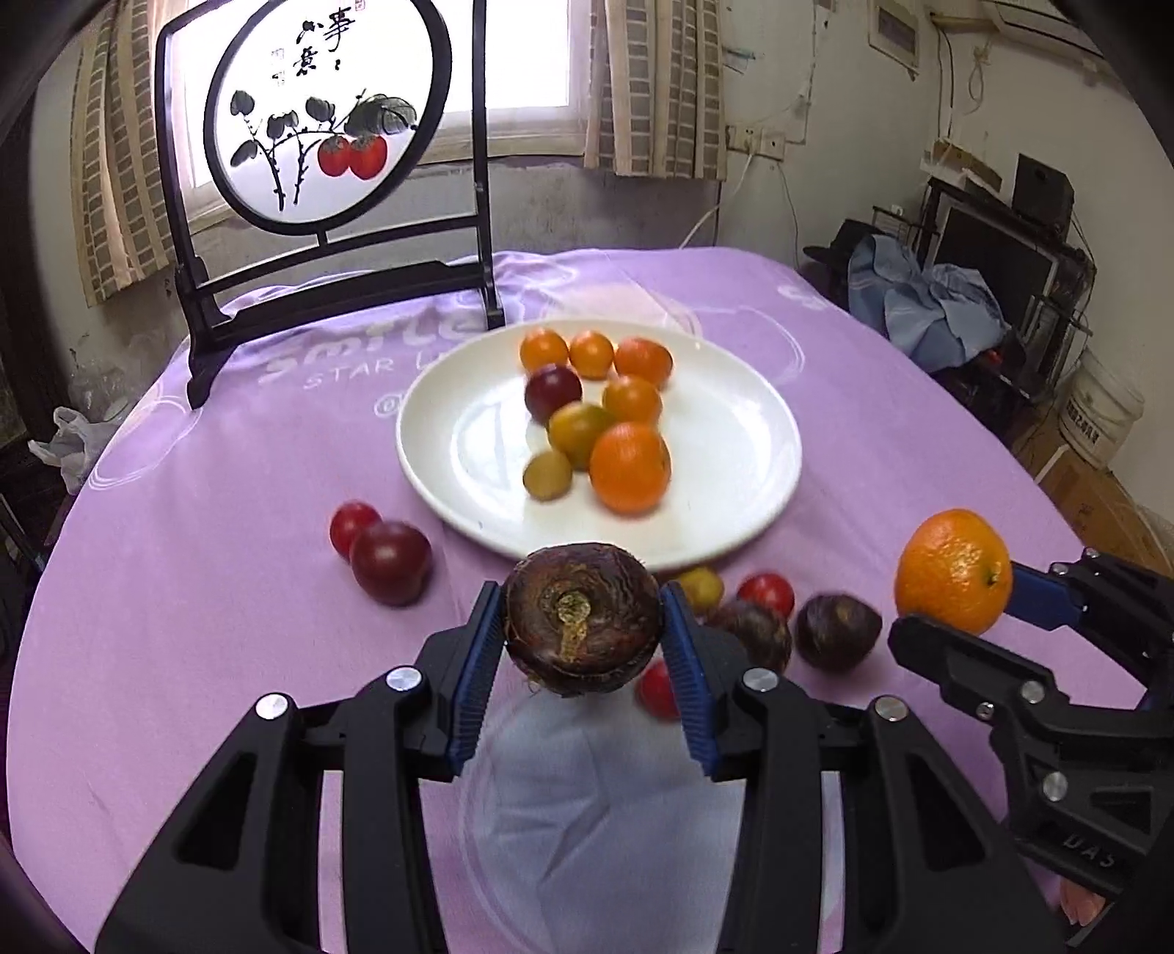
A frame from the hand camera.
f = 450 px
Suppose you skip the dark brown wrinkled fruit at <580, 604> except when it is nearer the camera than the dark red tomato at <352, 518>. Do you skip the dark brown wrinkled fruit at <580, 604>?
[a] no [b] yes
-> a
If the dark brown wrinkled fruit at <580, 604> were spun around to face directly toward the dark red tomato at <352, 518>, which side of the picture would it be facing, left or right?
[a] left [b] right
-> a
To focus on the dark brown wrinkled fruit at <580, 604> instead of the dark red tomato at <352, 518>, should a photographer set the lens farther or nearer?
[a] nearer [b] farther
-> a
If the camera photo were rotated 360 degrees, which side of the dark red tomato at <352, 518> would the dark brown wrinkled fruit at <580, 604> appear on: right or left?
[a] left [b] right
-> b
